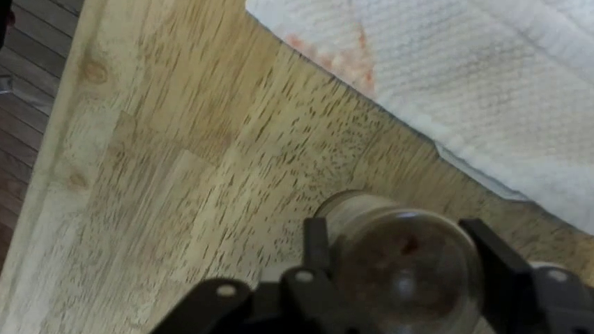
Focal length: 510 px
For this image, determine the depth of point [107, 166]. Tell me briefly.
The estimated depth of point [107, 166] from the camera is 311mm.
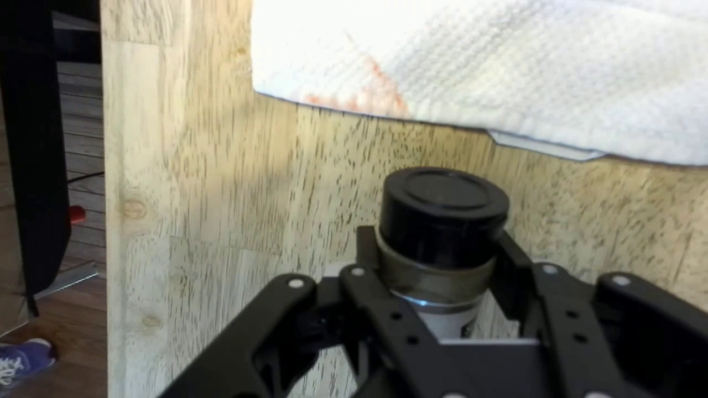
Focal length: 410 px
For this image, determine the depth of point [77, 311]. Tell me briefly.
The estimated depth of point [77, 311] from the camera is 1398mm.
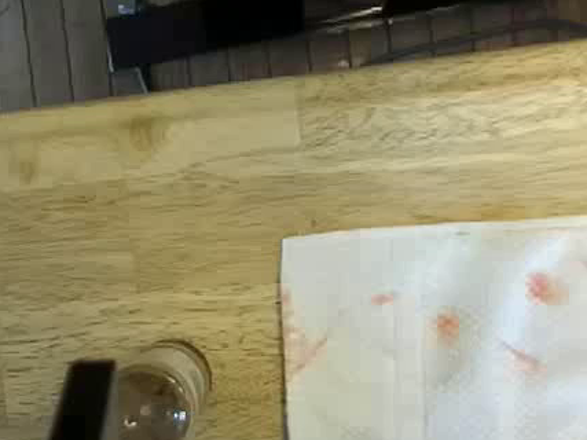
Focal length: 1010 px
For this image, determine the depth of point [175, 151]. Tell me briefly.
The estimated depth of point [175, 151] from the camera is 557mm.
